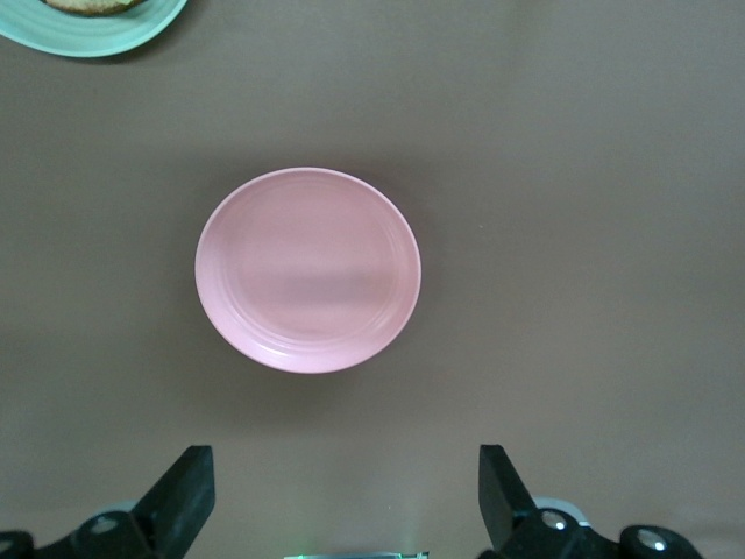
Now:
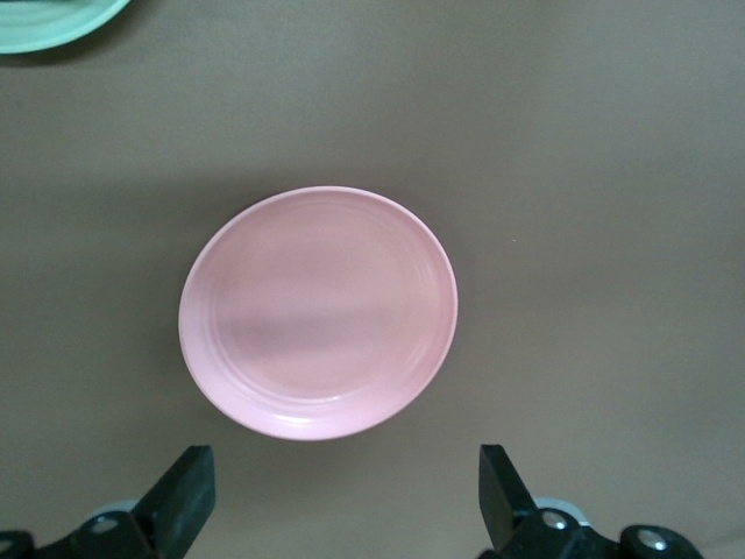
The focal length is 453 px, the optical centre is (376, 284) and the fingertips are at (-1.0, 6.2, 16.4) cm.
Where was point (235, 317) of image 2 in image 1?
[241, 267]
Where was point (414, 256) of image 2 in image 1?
[388, 233]
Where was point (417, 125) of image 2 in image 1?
[398, 122]
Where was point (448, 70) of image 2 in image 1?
[427, 77]
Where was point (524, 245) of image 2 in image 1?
[490, 233]
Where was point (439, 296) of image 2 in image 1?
[406, 269]
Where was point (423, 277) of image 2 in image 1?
[394, 252]
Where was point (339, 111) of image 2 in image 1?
[332, 107]
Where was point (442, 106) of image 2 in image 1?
[421, 107]
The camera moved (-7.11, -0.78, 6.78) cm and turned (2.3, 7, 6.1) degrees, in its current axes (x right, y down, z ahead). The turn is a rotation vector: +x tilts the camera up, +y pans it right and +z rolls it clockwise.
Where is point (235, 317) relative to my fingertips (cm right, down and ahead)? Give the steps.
Same point in image 1: (241, 267)
Lens distortion: small
With the camera's turn undone = (241, 267) rotated by (-2.3, -7, -6.1) degrees = (178, 303)
Parallax in x = 178 - 235 = -57 px
Pixels from centre = 178 - 376 = -198 px
Depth = (focal length * move right - pixels from centre * move ahead) / parallax = (453 * (-7.11) - (-198) * 6.78) / (-57) = (-3220.83 - (-1342.44)) / (-57) = -1878.39 / (-57) = 33.0 cm
Right of the camera = (x - centre x) * depth / focal length = (235 - 376) * 33.0 / 453 = -10.3 cm
Down from the camera = (y - centre y) * depth / focal length = (317 - 284) * 33.0 / 453 = 2.4 cm
Offset = (right, down, depth) - fingertips = (-10.3, 2.4, 33.0) - (-1.0, 6.2, 16.4) = (-9.3, -3.8, 16.6) cm
If I closed now, would that point be between the fingertips? no
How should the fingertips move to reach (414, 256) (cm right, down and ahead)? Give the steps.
Same point in image 1: (388, 233)
Lens distortion: small
With the camera's turn undone = (388, 233) rotated by (-2.3, -7, -6.1) degrees = (328, 253)
Parallax in x = 328 - 414 = -86 px
Pixels from centre = 328 - 376 = -48 px
Depth = (focal length * move right - pixels from centre * move ahead) / parallax = (453 * (-7.11) - (-48) * 6.78) / (-86) = (-3220.83 - (-325.44)) / (-86) = -2895.39 / (-86) = 33.7 cm
Right of the camera = (x - centre x) * depth / focal length = (414 - 376) * 33.7 / 453 = 2.8 cm
Down from the camera = (y - centre y) * depth / focal length = (256 - 284) * 33.7 / 453 = -2.1 cm
Offset = (right, down, depth) - fingertips = (2.8, -2.1, 33.7) - (-1.0, 6.2, 16.4) = (3.8, -8.3, 17.3) cm
If I closed now, would that point be between the fingertips? no
